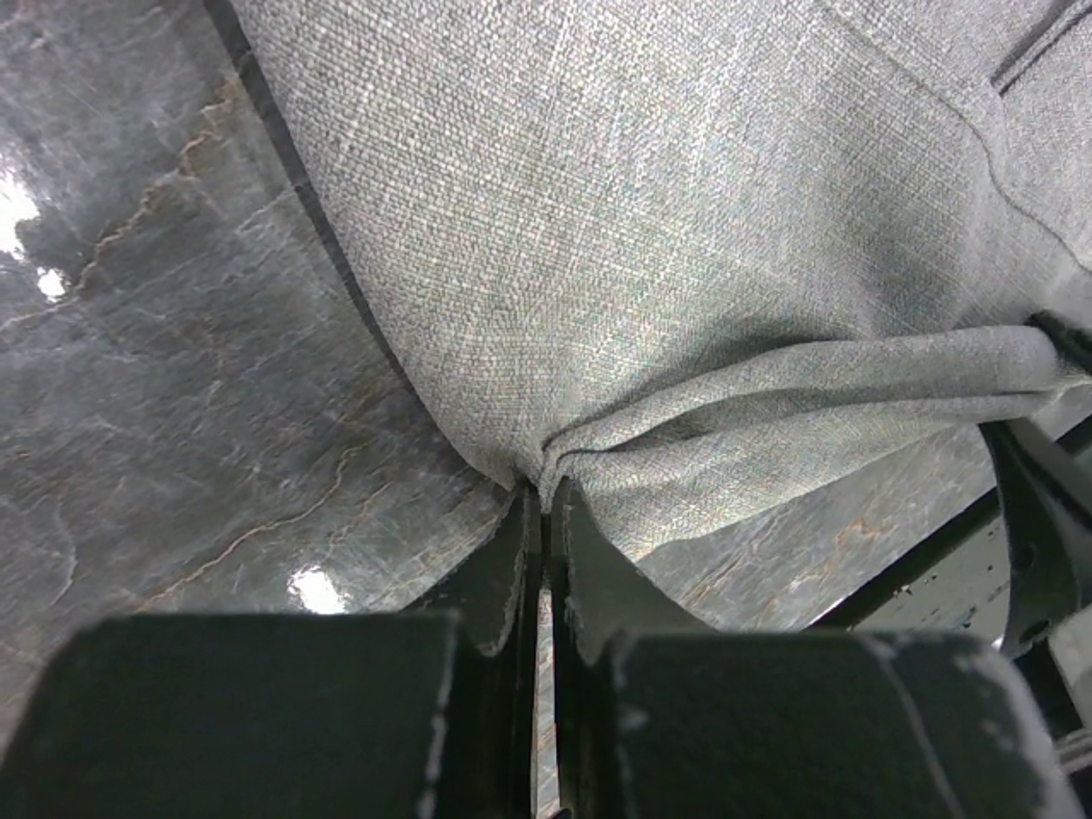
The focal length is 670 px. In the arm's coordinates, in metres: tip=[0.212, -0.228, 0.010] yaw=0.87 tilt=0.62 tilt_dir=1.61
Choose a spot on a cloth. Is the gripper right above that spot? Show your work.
Cloth: at (691, 255)
Going straight down, the gripper lands at: (537, 484)
Offset right in the picture ≈ 0.036 m
Offset up in the picture ≈ 0.049 m
Picture right, in the arm's axes = (cos(yaw), sin(yaw)) = (cos(0.87), sin(0.87)) = (0.645, 0.764)
Picture up, in the arm's axes = (-sin(yaw), cos(yaw)) = (-0.764, 0.645)
Move = offset right × picture right + offset up × picture up = 0.036 × (0.645, 0.764) + 0.049 × (-0.764, 0.645) = (-0.014, 0.059) m
New position = tip + move = (0.212, -0.228) + (-0.014, 0.059) = (0.198, -0.169) m
Length of the move = √((-0.014)² + 0.059²) = 0.061 m
Lined up (within 0.02 m)? 0.061 ≥ 0.02, so no
